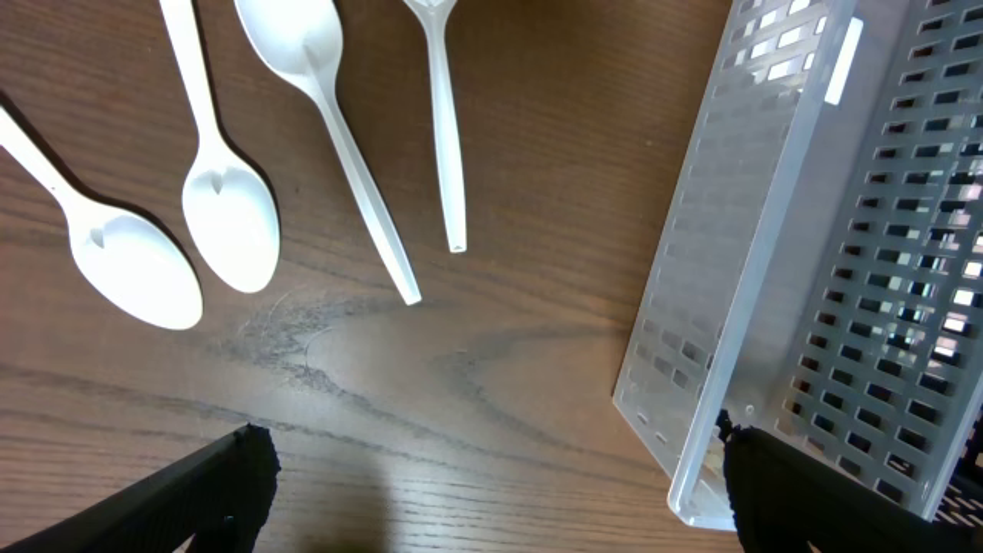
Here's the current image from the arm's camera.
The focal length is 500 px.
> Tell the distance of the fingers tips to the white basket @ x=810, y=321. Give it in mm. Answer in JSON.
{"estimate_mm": 268}
